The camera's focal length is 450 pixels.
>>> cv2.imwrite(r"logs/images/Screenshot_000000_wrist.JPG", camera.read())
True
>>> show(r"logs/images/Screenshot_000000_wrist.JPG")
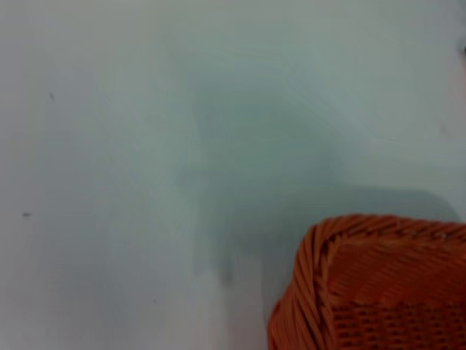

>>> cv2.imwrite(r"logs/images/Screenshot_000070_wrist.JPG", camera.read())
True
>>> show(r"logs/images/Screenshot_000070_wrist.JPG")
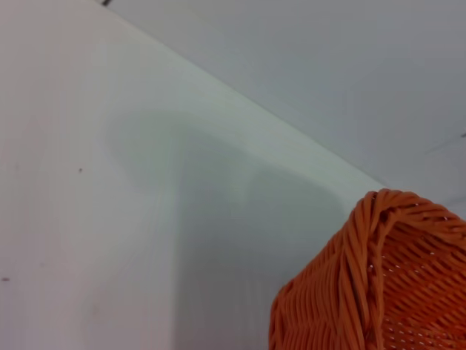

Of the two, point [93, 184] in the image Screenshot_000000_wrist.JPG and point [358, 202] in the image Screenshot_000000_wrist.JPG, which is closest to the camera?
Point [93, 184] in the image Screenshot_000000_wrist.JPG.
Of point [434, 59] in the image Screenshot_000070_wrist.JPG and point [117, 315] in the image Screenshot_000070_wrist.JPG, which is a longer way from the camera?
Point [434, 59] in the image Screenshot_000070_wrist.JPG.
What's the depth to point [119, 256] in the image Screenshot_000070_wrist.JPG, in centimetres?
25.7 cm.
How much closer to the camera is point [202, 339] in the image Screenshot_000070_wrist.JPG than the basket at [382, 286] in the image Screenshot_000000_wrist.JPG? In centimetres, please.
4.3 cm.
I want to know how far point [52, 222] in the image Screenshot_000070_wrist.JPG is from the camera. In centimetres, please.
23.9 cm.
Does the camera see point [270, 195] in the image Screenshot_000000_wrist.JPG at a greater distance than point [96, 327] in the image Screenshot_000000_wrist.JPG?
Yes.
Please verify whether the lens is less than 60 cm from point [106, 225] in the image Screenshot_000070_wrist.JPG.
Yes.
